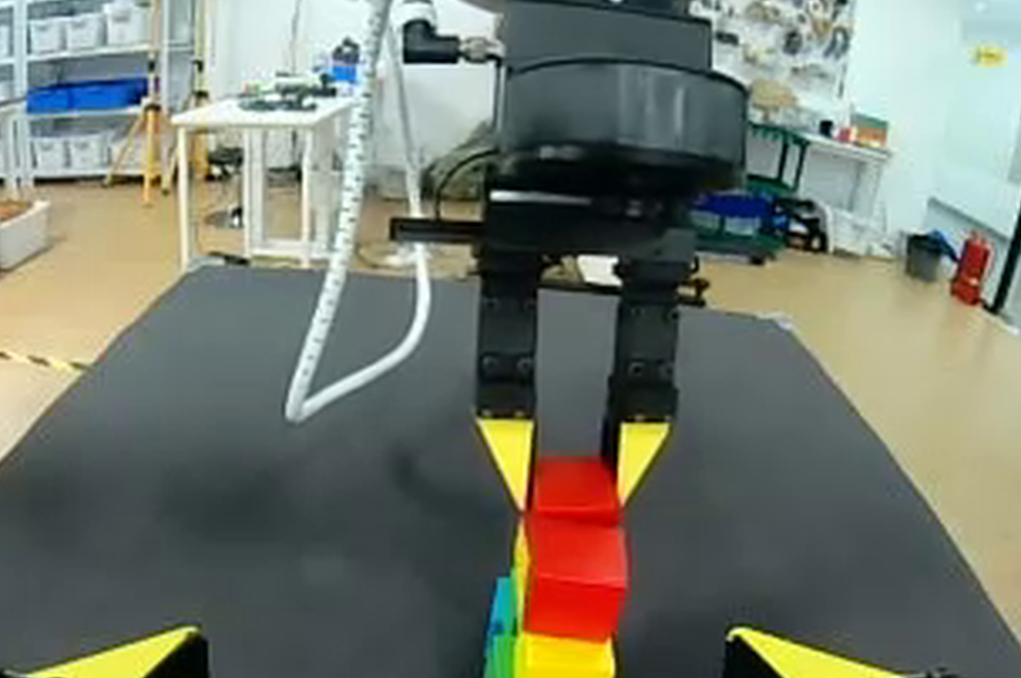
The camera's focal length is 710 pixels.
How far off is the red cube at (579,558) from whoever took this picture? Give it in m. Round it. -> Somewhere near 0.23 meters.
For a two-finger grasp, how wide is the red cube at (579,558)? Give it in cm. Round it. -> I'd say 3 centimeters.
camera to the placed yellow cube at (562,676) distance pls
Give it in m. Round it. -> Looks like 0.23 meters.
